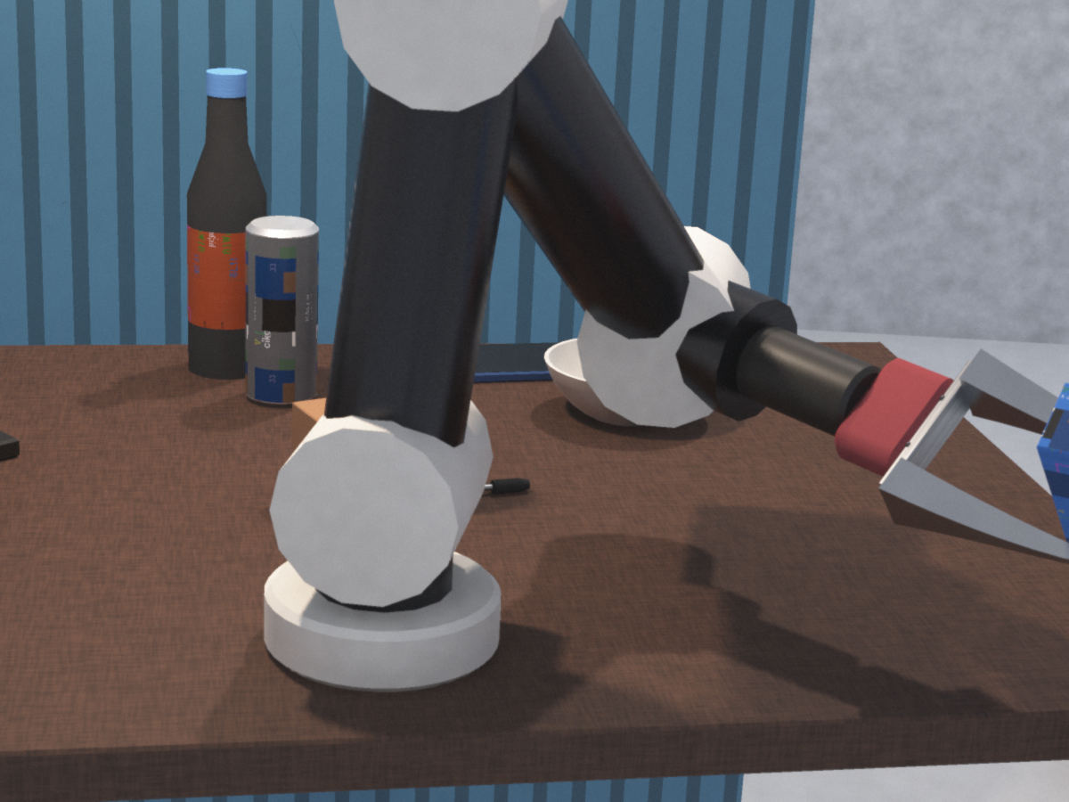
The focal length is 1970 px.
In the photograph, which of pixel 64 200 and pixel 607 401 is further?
pixel 64 200

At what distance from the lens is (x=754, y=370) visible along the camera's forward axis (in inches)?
44.68

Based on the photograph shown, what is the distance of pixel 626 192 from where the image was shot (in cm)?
106.8

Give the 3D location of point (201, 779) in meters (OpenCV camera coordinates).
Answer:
(-0.165, 0.188, 0.978)

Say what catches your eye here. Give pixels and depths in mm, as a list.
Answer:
- bottle [221, 231]: 1473 mm

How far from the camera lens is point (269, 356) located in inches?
56.68

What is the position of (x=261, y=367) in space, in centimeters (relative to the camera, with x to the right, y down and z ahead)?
(-20.0, -2.4, 144.5)

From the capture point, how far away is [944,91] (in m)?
4.836

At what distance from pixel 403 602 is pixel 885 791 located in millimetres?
1921

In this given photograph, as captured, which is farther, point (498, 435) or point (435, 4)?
point (498, 435)

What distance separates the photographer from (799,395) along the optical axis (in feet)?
3.658

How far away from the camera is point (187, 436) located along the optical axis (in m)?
1.388

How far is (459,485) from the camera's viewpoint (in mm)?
1020

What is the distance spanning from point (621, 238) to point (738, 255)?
89.9cm

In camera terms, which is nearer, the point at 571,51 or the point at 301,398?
the point at 571,51

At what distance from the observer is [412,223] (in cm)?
97.6

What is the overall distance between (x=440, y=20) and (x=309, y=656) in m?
0.339

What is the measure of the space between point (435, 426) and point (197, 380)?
1.744ft
